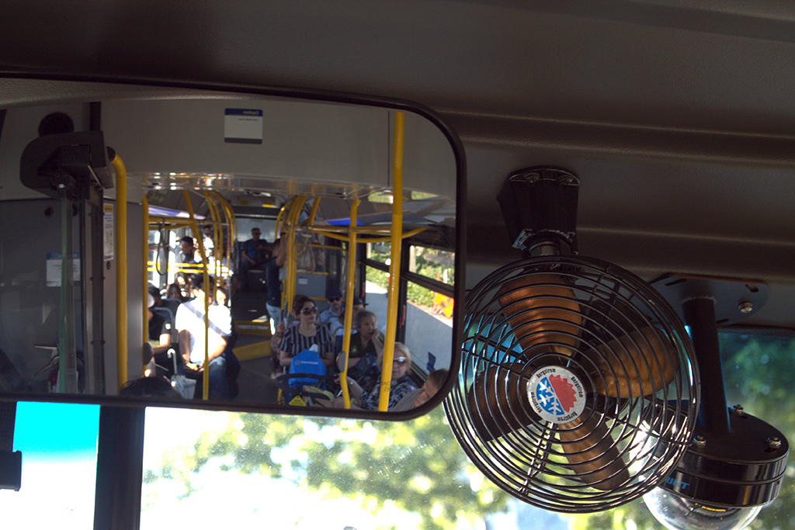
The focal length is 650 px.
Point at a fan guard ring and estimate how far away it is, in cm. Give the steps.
Position in the image: (597, 361)
Endpoints: (514, 263), (630, 499)
Size in pixels = √((630 − 514)² + (499 − 263)²) = 263 px
Actual size ≈ 18.5 cm
Distance from the camera = focal length × actual size / size in pixels = 650 × 18.5 / 263 = 45.7 cm
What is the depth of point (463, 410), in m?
0.470
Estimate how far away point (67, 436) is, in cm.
67.1
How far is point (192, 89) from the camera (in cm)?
44.7
